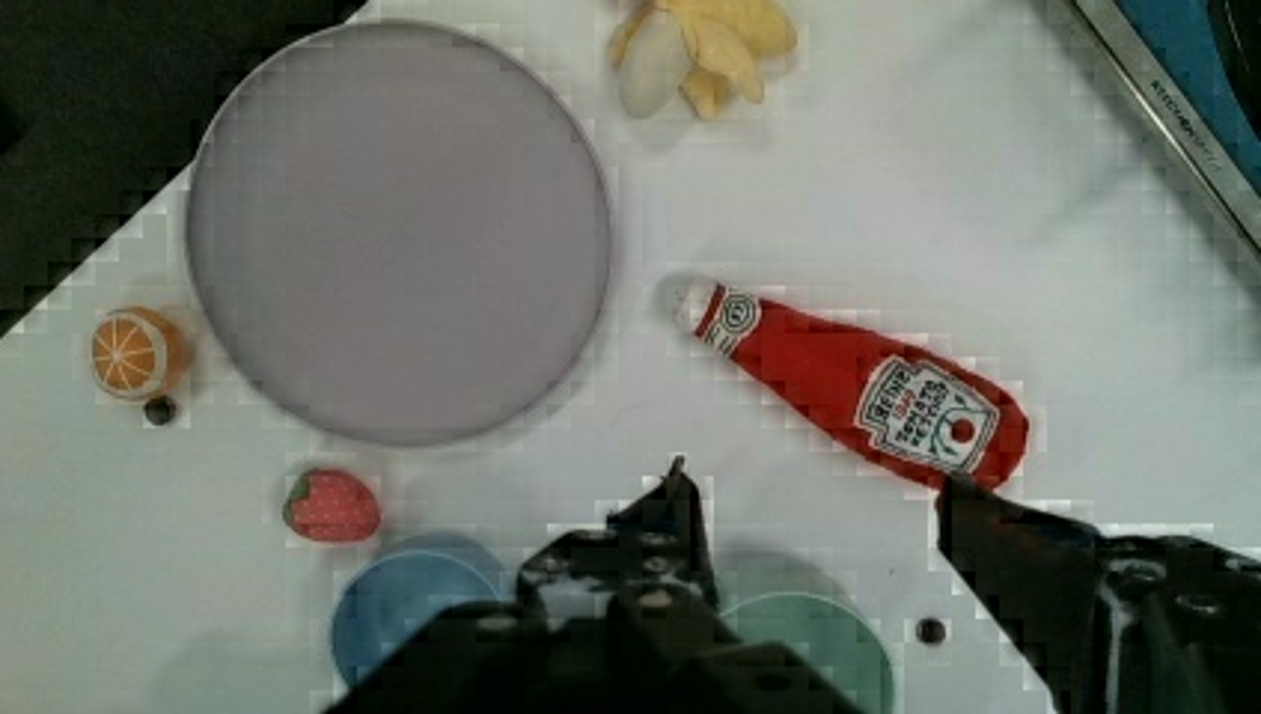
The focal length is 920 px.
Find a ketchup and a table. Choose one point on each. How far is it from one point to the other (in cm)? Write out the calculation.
Ketchup: at (855, 391), depth: about 54.9 cm
Table: at (1131, 298), depth: about 57.0 cm
Gap across the image: about 18.4 cm
Depth gap = 57.0 - 54.9 = 2.1 cm
Distance = sqrt(gap across the image^2 + depth gap^2) = sqrt(18.4^2 + 2.1^2) = 18.5 cm
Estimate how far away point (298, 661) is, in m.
0.569
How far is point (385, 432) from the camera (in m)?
0.557
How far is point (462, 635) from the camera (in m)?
0.102
